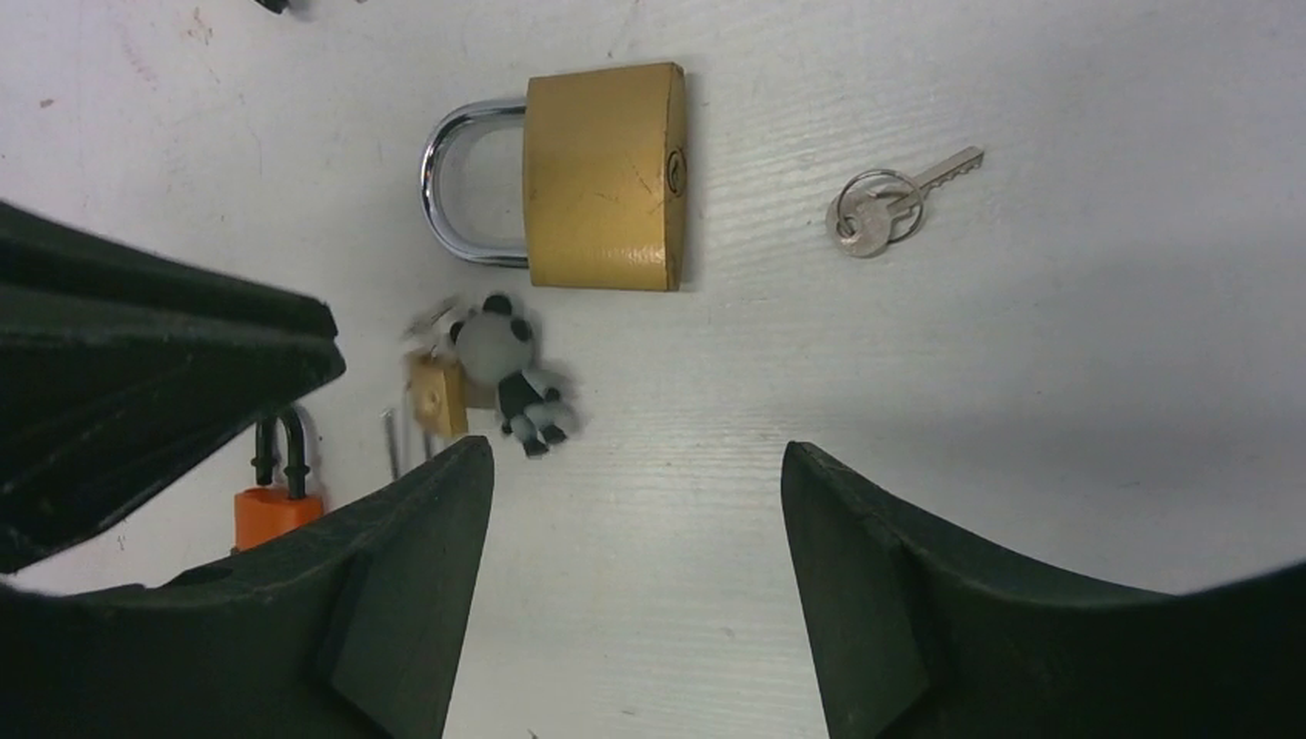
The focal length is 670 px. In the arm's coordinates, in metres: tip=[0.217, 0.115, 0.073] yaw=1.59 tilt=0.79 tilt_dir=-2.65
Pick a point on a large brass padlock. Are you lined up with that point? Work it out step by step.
Large brass padlock: at (604, 176)
Spot straight below the gripper: (731, 387)
Offset right in the image ~ -0.036 m
Offset up in the image ~ 0.065 m
Image right, in the arm's axes = (cos(yaw), sin(yaw)) = (cos(1.59), sin(1.59)) = (-0.019, 1.000)
Image up, in the arm's axes = (-sin(yaw), cos(yaw)) = (-1.000, -0.019)
Move = offset right * image right + offset up * image up = -0.036 * (-0.019, 1.000) + 0.065 * (-1.000, -0.019) = (-0.064, -0.037) m
Goal = tip + move = (0.217, 0.115) + (-0.064, -0.037) = (0.153, 0.078) m
Distance to move = sqrt((-0.064)**2 + (-0.037)**2) = 0.074 m
Lined up (within 0.02 m)? 0.074 >= 0.02, so no
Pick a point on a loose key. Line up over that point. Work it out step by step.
Loose key: at (934, 173)
Spot straight below the gripper: (731, 387)
Offset right in the image ~ 0.055 m
Offset up in the image ~ 0.064 m
Image right, in the arm's axes = (cos(yaw), sin(yaw)) = (cos(1.59), sin(1.59)) = (-0.019, 1.000)
Image up, in the arm's axes = (-sin(yaw), cos(yaw)) = (-1.000, -0.019)
Move = offset right * image right + offset up * image up = 0.055 * (-0.019, 1.000) + 0.064 * (-1.000, -0.019) = (-0.065, 0.054) m
Goal = tip + move = (0.217, 0.115) + (-0.065, 0.054) = (0.152, 0.169) m
Distance to move = sqrt((-0.065)**2 + 0.054**2) = 0.085 m
Lined up before moving (within 0.02 m)? 0.085 >= 0.02, so no
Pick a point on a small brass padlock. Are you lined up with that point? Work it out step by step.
Small brass padlock: at (436, 394)
Spot straight below the gripper: (731, 387)
Offset right in the image ~ -0.102 m
Offset up in the image ~ -0.008 m
Image right, in the arm's axes = (cos(yaw), sin(yaw)) = (cos(1.59), sin(1.59)) = (-0.019, 1.000)
Image up, in the arm's axes = (-sin(yaw), cos(yaw)) = (-1.000, -0.019)
Move = offset right * image right + offset up * image up = -0.102 * (-0.019, 1.000) + (-0.008) * (-1.000, -0.019) = (0.010, -0.102) m
Goal = tip + move = (0.217, 0.115) + (0.010, -0.102) = (0.227, 0.013) m
Distance to move = sqrt(0.010**2 + (-0.102)**2) = 0.102 m
Lined up (within 0.02 m)? 0.102 >= 0.02, so no
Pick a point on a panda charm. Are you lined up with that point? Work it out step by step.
Panda charm: at (509, 365)
Spot straight below the gripper: (731, 387)
Offset right in the image ~ -0.077 m
Offset up in the image ~ 0.003 m
Image right, in the arm's axes = (cos(yaw), sin(yaw)) = (cos(1.59), sin(1.59)) = (-0.019, 1.000)
Image up, in the arm's axes = (-sin(yaw), cos(yaw)) = (-1.000, -0.019)
Move = offset right * image right + offset up * image up = -0.077 * (-0.019, 1.000) + 0.003 * (-1.000, -0.019) = (-0.002, -0.077) m
Goal = tip + move = (0.217, 0.115) + (-0.002, -0.077) = (0.215, 0.038) m
Distance to move = sqrt((-0.002)**2 + (-0.077)**2) = 0.077 m
Lined up (within 0.02 m)? 0.077 >= 0.02, so no
